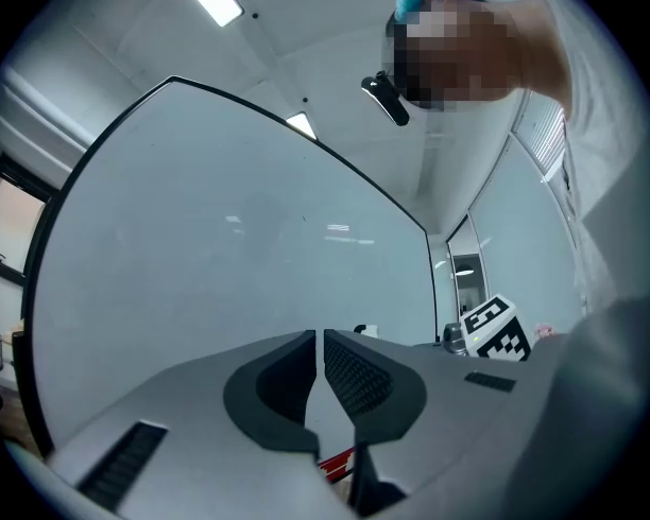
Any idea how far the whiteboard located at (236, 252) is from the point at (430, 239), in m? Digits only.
3.015

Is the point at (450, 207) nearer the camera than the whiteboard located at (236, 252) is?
No.

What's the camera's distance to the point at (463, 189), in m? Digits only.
1.536

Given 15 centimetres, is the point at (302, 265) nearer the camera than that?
No.

